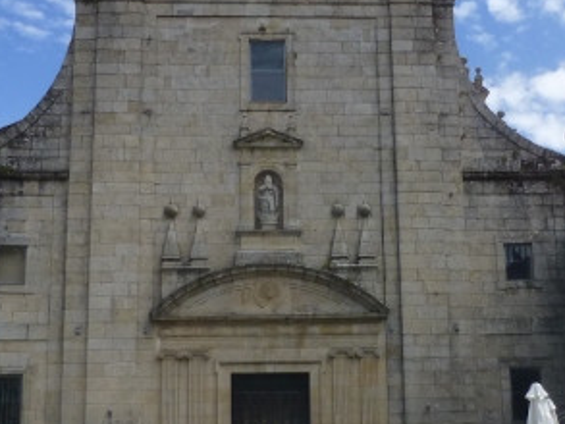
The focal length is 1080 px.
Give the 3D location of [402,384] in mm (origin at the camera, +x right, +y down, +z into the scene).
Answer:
(2886, 4149, 26208)

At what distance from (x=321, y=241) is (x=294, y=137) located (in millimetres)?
2734

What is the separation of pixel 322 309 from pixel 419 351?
2.57m

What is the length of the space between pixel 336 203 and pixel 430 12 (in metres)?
5.85

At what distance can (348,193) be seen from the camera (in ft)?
89.4

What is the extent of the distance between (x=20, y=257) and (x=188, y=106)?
18.3 ft

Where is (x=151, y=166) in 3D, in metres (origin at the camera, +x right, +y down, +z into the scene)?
(-3.28, -1.15, 27.17)

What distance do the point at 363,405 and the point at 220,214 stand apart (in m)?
5.80

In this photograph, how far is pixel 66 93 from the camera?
27.7 metres

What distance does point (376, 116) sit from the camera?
27.8 meters

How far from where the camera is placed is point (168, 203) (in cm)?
2695

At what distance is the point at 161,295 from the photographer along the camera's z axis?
26.3 metres

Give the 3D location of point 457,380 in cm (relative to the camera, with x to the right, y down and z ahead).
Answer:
(427, 409, 2638)

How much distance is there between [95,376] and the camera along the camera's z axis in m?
25.8

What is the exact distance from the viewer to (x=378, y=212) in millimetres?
27187

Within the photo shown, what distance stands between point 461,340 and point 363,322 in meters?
2.50

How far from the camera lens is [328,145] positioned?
27.5 meters

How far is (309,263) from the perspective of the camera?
26.8 meters
